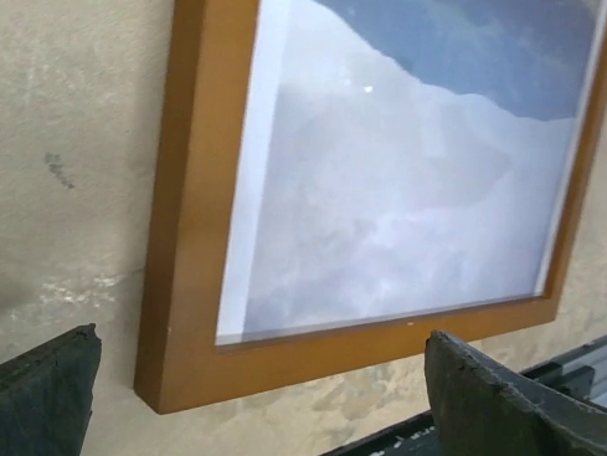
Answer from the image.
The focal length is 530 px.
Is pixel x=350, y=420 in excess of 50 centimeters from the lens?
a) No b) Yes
a
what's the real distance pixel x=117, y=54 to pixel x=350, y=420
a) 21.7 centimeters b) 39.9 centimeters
a
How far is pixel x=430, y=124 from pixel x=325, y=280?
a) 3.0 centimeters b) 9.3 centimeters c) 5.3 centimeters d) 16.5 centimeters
b
